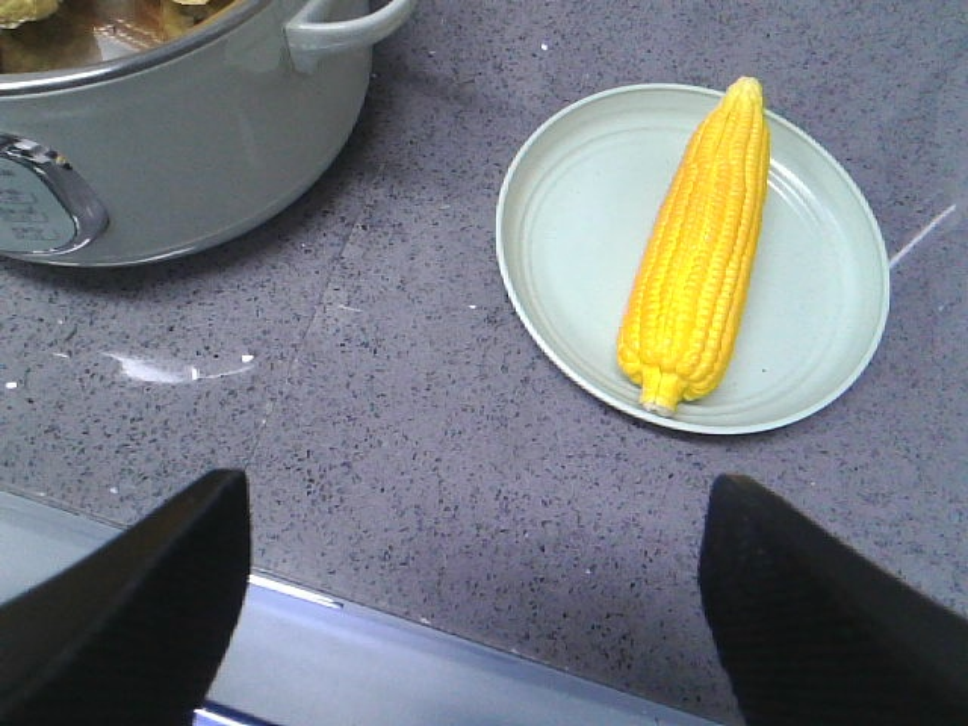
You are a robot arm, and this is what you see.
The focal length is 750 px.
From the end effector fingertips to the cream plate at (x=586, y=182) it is 308 millimetres.
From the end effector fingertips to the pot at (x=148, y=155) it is 224 millimetres.
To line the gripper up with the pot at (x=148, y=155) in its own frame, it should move 121 millimetres left and 35 millimetres up.
